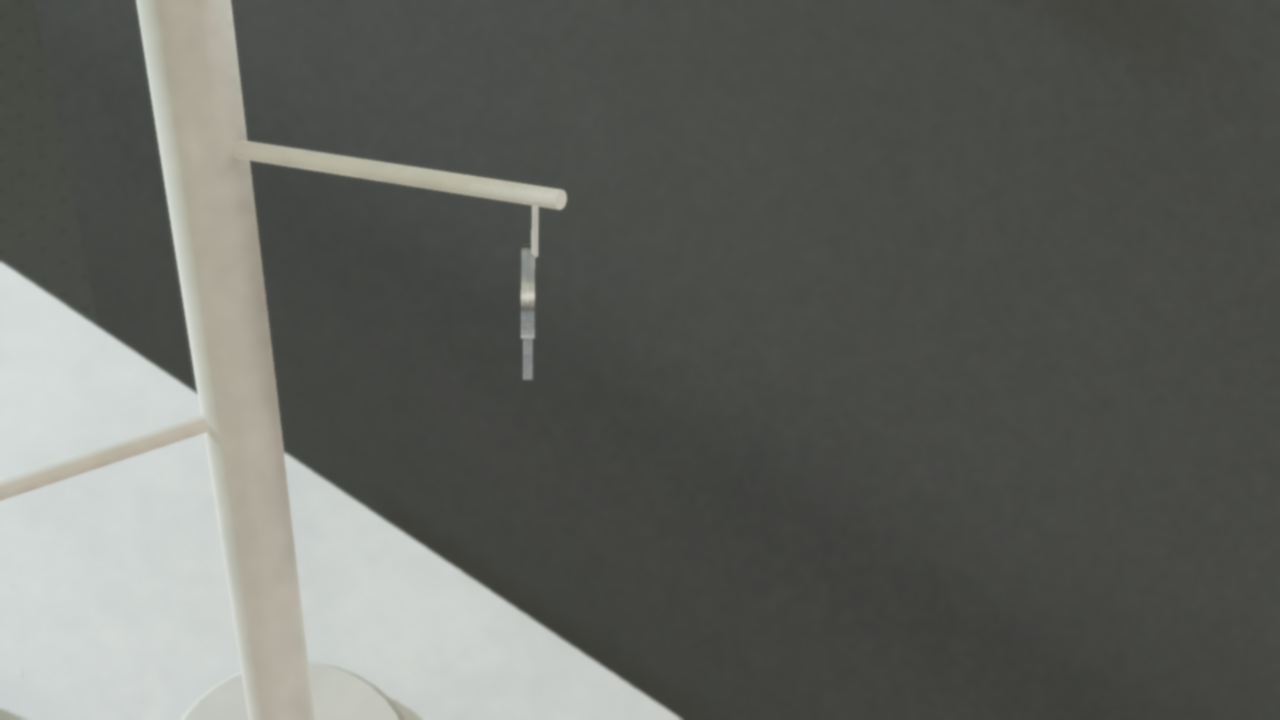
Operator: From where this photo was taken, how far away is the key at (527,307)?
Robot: Around 76.4 cm
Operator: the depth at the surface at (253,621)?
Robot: Around 100.3 cm
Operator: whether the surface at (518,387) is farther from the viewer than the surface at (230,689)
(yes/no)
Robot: Yes
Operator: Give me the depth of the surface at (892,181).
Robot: Around 102.6 cm
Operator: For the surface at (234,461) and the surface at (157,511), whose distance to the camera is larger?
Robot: The surface at (157,511)
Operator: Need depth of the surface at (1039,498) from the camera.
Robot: Around 109.9 cm
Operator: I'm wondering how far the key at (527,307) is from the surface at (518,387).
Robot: Around 54.6 cm
